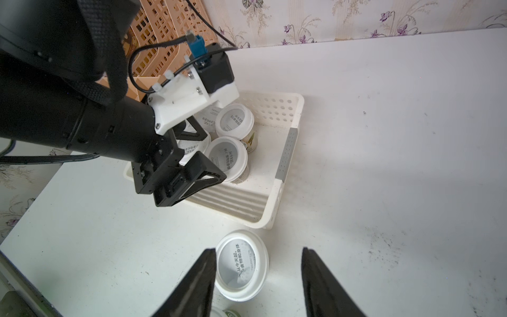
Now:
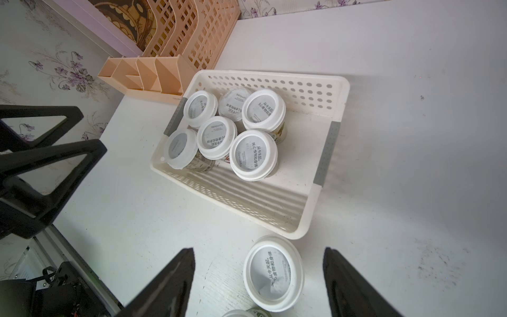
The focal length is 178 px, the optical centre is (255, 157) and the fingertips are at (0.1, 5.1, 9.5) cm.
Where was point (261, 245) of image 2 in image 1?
[229, 238]
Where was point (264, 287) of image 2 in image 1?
[232, 280]
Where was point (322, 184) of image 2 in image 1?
[282, 179]
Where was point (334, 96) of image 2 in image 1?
[293, 110]
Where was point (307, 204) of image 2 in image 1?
[270, 196]
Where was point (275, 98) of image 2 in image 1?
[244, 110]
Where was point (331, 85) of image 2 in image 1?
[291, 101]
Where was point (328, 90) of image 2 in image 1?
[289, 105]
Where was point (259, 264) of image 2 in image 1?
[227, 258]
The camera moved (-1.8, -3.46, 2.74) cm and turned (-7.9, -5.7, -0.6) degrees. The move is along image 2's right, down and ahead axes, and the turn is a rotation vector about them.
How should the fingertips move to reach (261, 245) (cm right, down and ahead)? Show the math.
In image 1: (229, 238)
Lens distortion: small
Without the rotation = (229, 238) rotated by (7.9, 5.7, 0.6) degrees = (247, 209)
Shift in y = 209 - 245 = -36 px
Pixels from centre = 209 - 157 = 52 px
Depth = (focal length × move down - pixels from centre × move ahead) / shift = (178 × (-3.46) - 52 × 2.74) / (-36) = (-615.88 - 142.48) / (-36) = -758.36 / (-36) = 21.1 cm
Right of the camera ≈ 0.7 cm
Down from the camera ≈ 9.7 cm
Offset = (right, down, depth) - fingertips = (0.7, 9.7, 21.1) - (0.1, 5.1, 9.5) = (0.6, 4.6, 11.6) cm
Would the fingertips close on that exact spot? no
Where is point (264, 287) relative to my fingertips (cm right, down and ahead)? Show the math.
In image 1: (232, 280)
Lens distortion: small
Without the rotation = (232, 280) rotated by (7.9, 5.7, 0.6) degrees = (250, 246)
Shift in y = 246 - 287 = -41 px
Pixels from centre = 246 - 157 = 89 px
Depth = (focal length × move down - pixels from centre × move ahead) / shift = (178 × (-3.46) - 89 × 2.74) / (-41) = (-615.88 - 243.86) / (-41) = -859.74 / (-41) = 21.0 cm
Right of the camera ≈ 1.1 cm
Down from the camera ≈ 14.3 cm
Offset = (right, down, depth) - fingertips = (1.1, 14.3, 21.0) - (0.1, 5.1, 9.5) = (1.0, 9.2, 11.5) cm
Would the fingertips close on that exact spot? no
